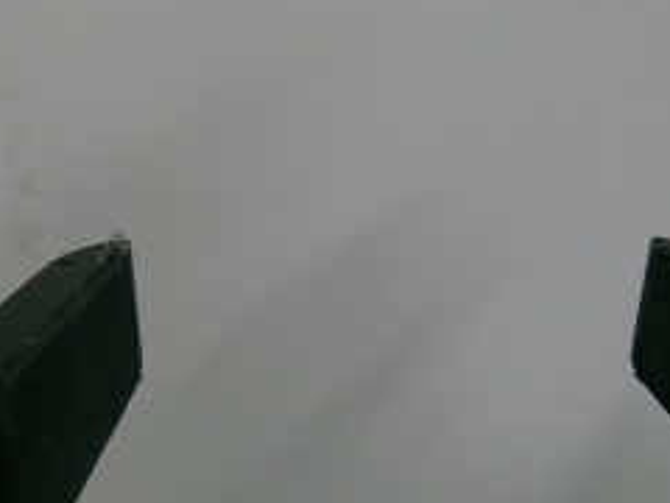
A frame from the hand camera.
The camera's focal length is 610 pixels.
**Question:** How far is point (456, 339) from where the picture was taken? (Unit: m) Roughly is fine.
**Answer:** 0.19 m

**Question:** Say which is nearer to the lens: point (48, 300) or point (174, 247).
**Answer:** point (48, 300)

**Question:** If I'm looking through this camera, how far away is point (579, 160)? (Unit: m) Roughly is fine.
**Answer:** 0.21 m

